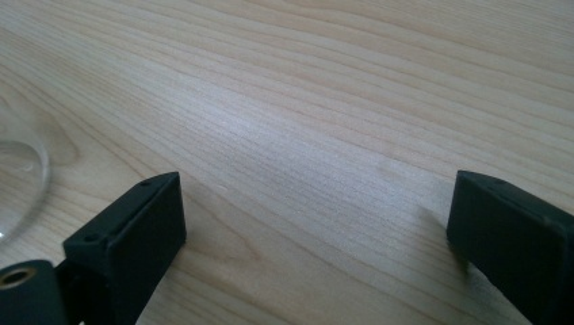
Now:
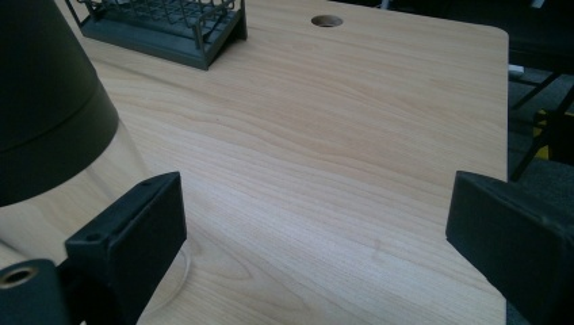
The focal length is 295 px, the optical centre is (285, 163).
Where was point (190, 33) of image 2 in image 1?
out of view
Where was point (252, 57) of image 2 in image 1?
out of view
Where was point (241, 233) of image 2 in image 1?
[155, 130]
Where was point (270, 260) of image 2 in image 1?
[198, 174]
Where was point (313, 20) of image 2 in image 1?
out of view
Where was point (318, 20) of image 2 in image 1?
out of view
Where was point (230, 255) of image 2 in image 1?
[132, 165]
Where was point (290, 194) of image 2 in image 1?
[245, 68]
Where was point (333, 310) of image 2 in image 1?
[303, 260]
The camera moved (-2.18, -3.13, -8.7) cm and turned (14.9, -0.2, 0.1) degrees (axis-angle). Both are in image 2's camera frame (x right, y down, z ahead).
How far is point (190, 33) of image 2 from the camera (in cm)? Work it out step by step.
Match in image 1: out of view, so can't triangulate
Depth by eye ≈ 36.9 cm
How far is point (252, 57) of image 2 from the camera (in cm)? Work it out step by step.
Match in image 1: out of view, so can't triangulate
Depth by eye ≈ 37.7 cm
